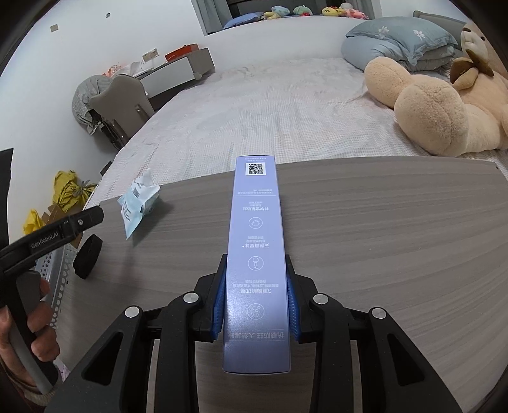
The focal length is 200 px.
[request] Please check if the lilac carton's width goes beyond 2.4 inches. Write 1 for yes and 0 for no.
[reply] 0
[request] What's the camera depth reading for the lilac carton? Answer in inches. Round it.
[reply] 3 inches, roughly.
